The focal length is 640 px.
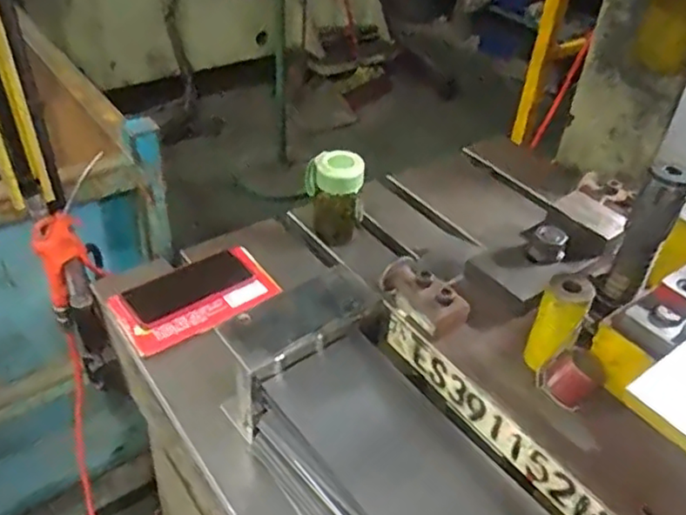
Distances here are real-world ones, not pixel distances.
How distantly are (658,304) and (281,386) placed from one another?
0.350 metres

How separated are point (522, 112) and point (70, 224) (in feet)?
3.082

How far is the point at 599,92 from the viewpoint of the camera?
3.532 ft

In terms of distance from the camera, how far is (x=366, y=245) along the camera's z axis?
3.117ft

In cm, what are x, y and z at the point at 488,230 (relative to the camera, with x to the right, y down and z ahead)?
(24.8, -4.7, 109.5)

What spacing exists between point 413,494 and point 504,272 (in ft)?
0.875

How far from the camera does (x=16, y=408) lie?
1.221 m

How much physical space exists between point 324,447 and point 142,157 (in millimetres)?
681

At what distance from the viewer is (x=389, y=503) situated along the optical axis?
551mm

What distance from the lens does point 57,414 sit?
141.1cm

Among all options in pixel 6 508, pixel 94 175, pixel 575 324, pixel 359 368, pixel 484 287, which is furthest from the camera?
pixel 6 508

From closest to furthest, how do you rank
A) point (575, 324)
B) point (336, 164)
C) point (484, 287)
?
point (575, 324) → point (484, 287) → point (336, 164)

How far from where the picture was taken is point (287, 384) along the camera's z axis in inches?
24.60

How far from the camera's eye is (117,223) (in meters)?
1.170

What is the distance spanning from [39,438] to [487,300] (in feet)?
3.732

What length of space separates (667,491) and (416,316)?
258 millimetres

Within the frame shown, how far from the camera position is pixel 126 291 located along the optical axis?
2.740 ft

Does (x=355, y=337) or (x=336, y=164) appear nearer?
(x=355, y=337)

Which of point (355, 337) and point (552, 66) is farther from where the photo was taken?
point (552, 66)

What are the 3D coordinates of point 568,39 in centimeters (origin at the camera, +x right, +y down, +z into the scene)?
(44.3, -42.8, 126.4)

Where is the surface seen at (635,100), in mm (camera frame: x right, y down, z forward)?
(458, -246, 1008)

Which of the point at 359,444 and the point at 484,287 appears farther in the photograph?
the point at 484,287

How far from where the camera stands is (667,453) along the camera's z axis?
0.526 metres
